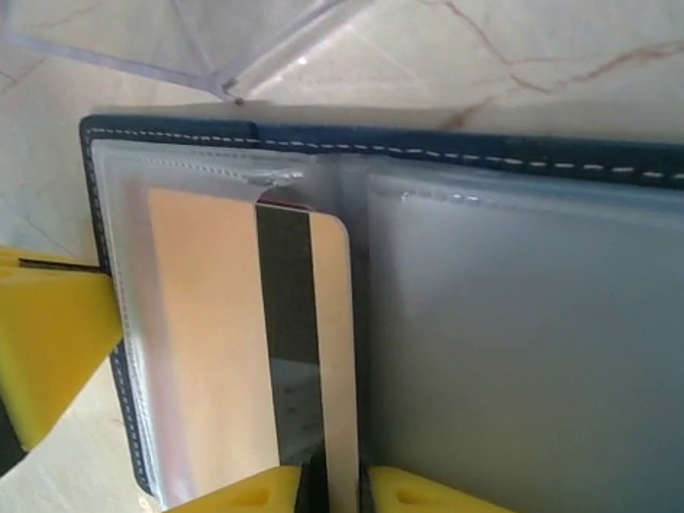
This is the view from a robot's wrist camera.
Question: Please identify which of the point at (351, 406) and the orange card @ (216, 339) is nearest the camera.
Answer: The point at (351, 406).

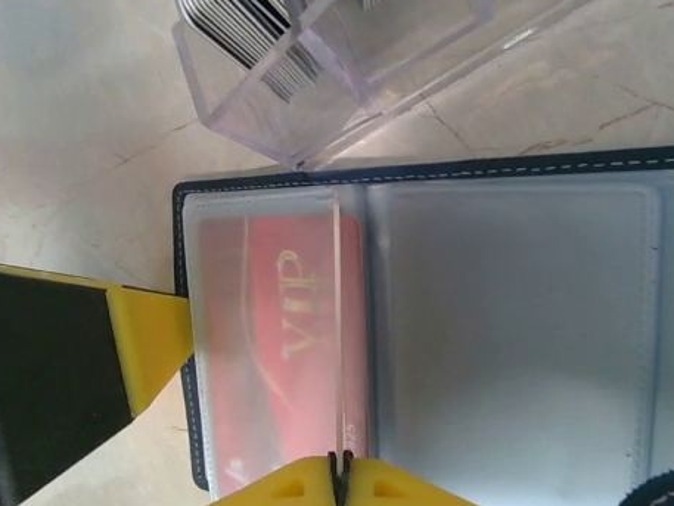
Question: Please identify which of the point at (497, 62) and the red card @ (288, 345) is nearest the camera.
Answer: The point at (497, 62).

